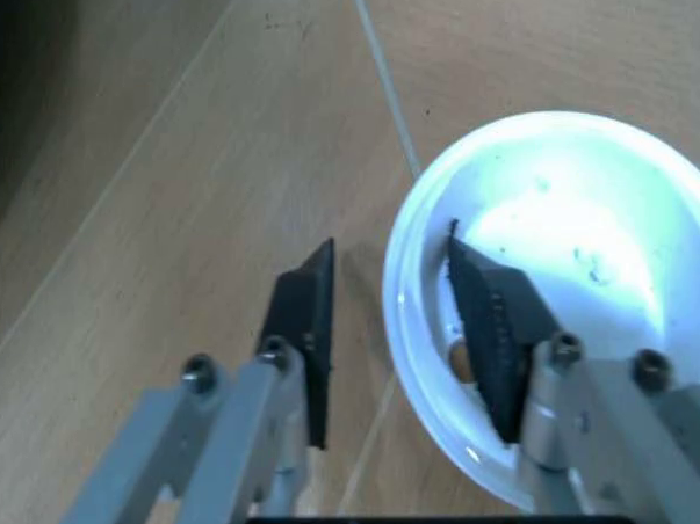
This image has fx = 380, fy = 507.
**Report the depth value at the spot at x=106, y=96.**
around 177 mm

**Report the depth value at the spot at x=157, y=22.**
around 182 mm

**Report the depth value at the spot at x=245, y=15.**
around 171 mm

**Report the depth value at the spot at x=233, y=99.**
around 169 mm

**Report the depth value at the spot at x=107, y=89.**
around 178 mm

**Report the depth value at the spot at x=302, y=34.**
around 169 mm

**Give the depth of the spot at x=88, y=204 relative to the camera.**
around 163 mm

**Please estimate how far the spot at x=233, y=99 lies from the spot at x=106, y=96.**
around 64 mm

